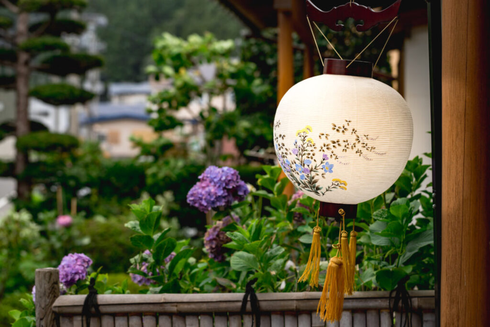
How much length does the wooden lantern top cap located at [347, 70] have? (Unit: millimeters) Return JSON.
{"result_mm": 105}
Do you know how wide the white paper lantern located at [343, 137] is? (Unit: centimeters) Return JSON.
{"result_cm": 30.0}
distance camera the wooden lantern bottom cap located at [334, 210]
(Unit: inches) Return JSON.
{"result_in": 67.0}
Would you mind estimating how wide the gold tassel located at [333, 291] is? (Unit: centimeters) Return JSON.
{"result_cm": 4.7}
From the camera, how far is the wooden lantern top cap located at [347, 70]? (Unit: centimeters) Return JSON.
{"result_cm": 163.6}
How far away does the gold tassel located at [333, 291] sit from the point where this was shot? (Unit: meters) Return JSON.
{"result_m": 1.714}
